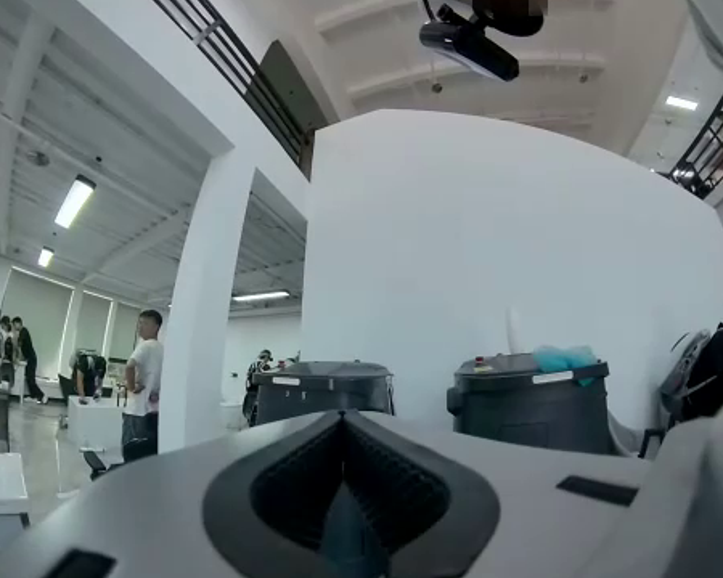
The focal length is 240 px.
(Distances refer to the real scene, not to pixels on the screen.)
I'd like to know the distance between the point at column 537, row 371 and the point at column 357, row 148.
Estimated: 244cm.
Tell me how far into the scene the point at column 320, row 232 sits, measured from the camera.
Depth: 212cm.
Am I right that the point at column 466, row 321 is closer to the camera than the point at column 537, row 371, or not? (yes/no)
no
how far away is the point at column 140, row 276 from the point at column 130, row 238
approx 167cm
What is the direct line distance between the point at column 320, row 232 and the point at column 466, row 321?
Around 141cm, point to point.
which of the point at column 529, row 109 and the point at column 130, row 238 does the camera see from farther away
The point at column 529, row 109.
